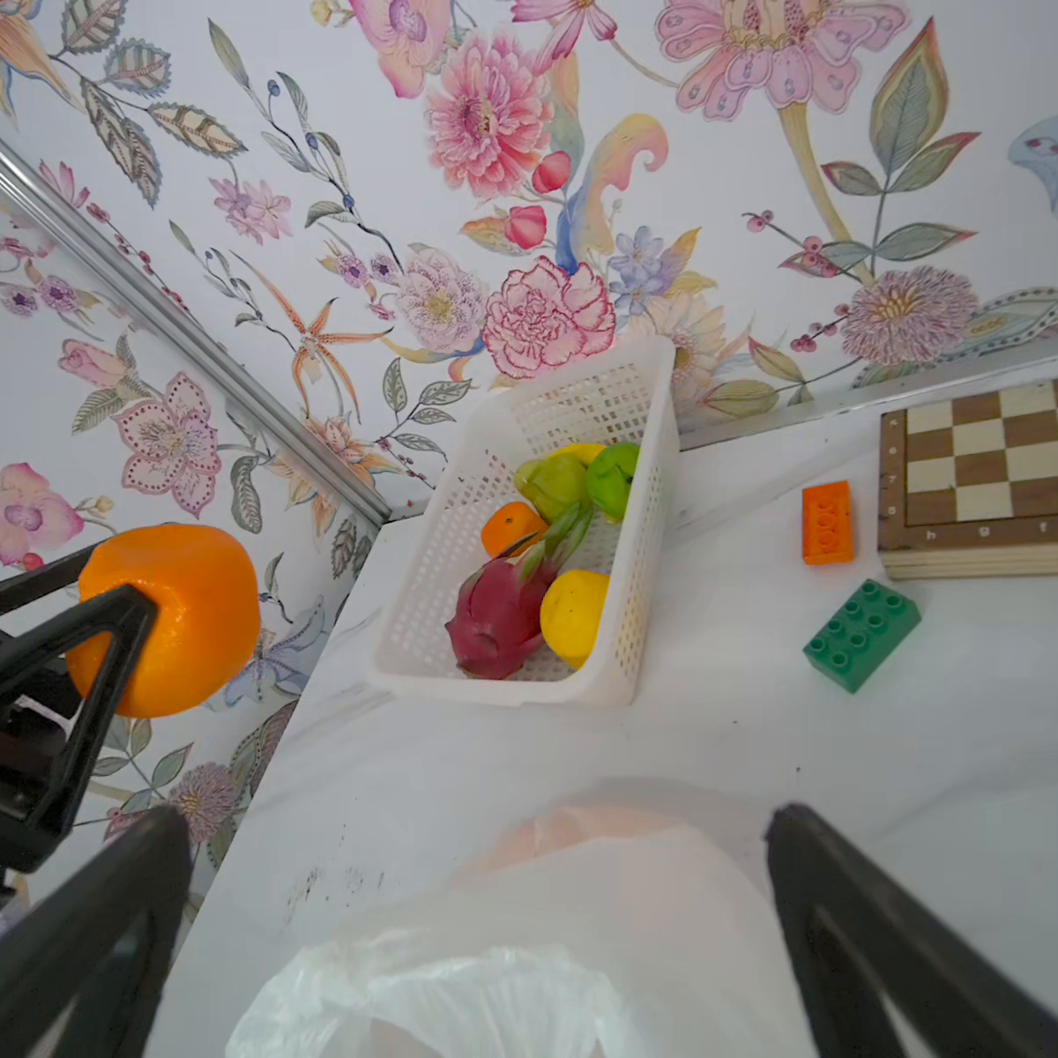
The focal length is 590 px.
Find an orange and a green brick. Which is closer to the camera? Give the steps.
Orange: pixel (189, 570), depth ≈ 22.2 cm
Green brick: pixel (848, 648), depth ≈ 37.5 cm
Compare the depths: 22.2 < 37.5
Answer: orange
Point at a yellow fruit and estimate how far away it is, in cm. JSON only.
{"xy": [572, 607], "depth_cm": 46.3}
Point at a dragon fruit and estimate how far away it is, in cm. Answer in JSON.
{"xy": [495, 622], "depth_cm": 51.3}
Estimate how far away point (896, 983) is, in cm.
6.8
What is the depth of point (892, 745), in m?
0.346
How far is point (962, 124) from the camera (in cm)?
39.3
